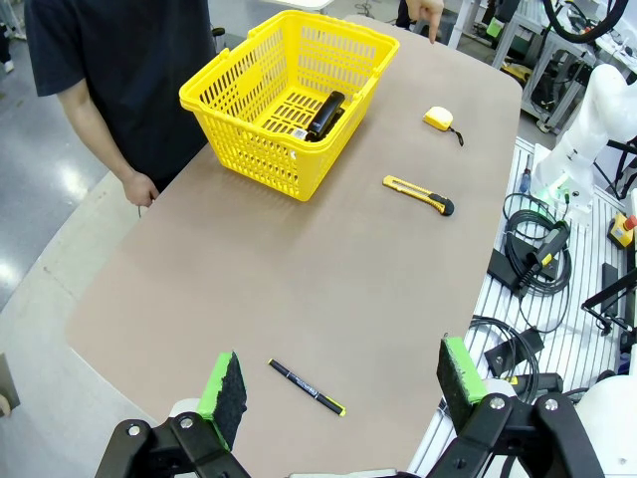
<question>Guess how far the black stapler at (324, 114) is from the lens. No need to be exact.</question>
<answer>682 millimetres</answer>
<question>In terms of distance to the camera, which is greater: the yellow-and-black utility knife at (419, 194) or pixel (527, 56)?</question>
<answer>pixel (527, 56)</answer>
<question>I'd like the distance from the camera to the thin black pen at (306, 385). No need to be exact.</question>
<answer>488 millimetres</answer>
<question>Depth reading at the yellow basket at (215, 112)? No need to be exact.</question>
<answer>478 millimetres</answer>
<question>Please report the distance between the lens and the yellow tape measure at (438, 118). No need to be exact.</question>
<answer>743 millimetres</answer>
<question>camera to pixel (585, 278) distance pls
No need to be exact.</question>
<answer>766 millimetres</answer>
